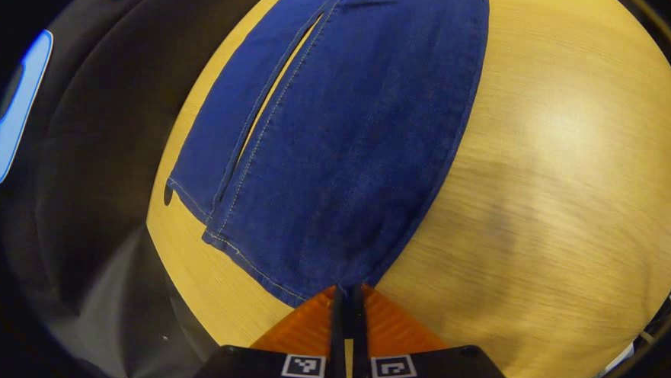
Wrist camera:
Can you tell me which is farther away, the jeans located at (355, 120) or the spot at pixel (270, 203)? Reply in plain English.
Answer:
The farther one is the spot at pixel (270, 203).
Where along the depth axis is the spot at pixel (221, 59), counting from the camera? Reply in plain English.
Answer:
That's 386 millimeters.
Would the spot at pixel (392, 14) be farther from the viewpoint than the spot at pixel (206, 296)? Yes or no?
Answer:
No.
